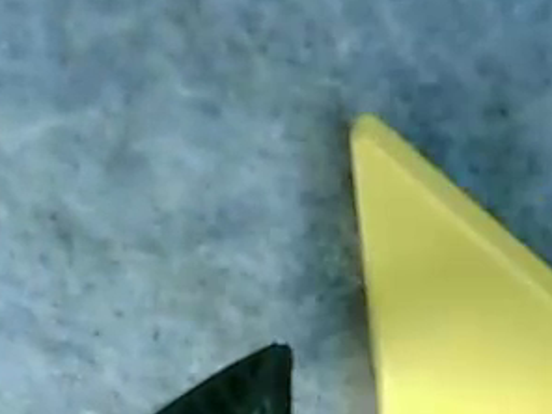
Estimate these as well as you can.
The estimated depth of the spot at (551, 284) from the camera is one hundred one millimetres.
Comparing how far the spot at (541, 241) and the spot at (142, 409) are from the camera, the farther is the spot at (142, 409).
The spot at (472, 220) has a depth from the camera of one hundred millimetres.
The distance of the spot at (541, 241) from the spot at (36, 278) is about seventy-six millimetres.
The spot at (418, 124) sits one hundred five millimetres from the camera.
